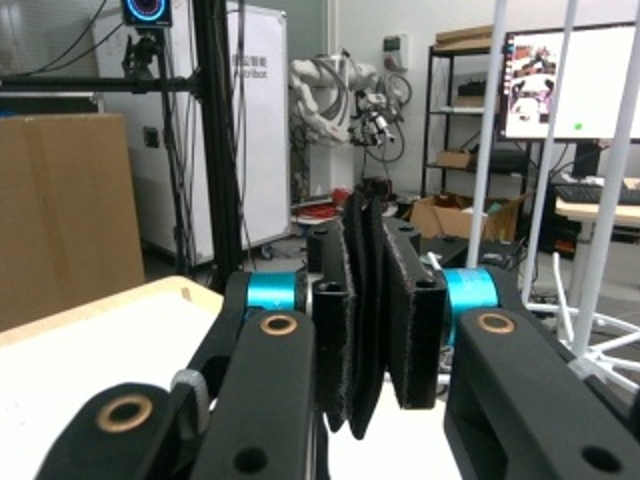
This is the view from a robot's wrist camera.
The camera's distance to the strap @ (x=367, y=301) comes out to 9 cm.
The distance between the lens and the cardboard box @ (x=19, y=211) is 169 cm.
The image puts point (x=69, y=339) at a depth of 58 cm.
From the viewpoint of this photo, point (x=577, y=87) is 141 cm away.
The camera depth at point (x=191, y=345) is 57 cm.
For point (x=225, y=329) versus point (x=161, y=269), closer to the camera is point (x=225, y=329).
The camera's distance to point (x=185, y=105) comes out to 154 cm.
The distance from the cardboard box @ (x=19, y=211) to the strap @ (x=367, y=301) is 200 cm.
